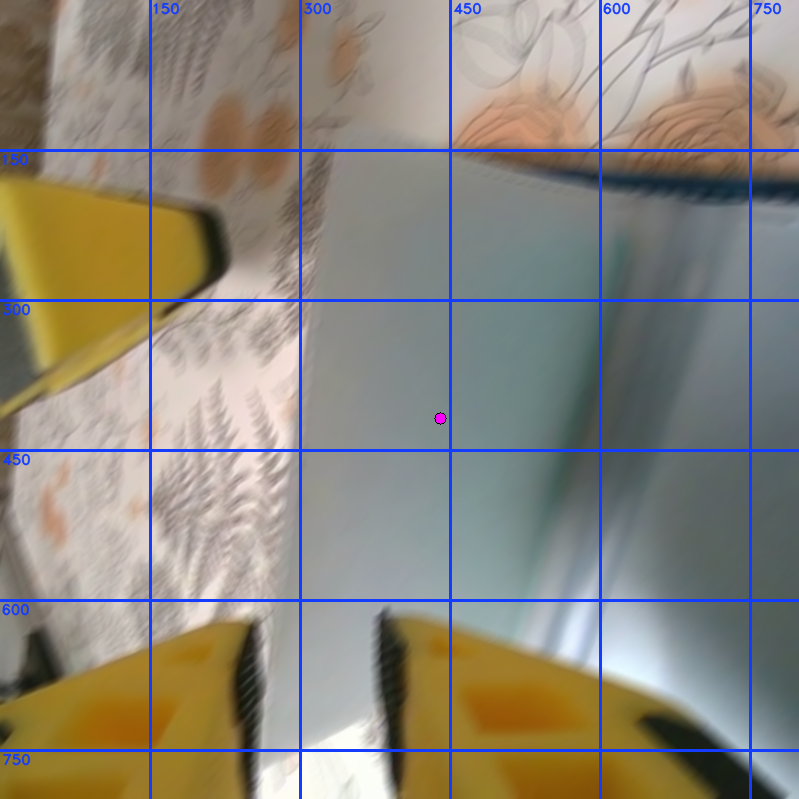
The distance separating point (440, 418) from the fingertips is 3.7 centimetres.
